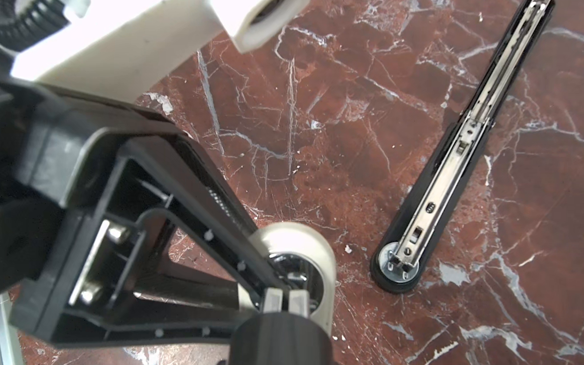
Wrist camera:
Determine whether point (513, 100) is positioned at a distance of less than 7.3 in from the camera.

No

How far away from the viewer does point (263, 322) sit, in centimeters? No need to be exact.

The depth is 8 cm.

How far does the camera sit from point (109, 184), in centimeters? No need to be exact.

The depth is 8 cm.

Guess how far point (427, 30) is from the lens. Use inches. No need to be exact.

13 in or so.

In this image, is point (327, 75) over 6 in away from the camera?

Yes

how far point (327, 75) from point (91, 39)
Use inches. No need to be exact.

Just about 11 in.

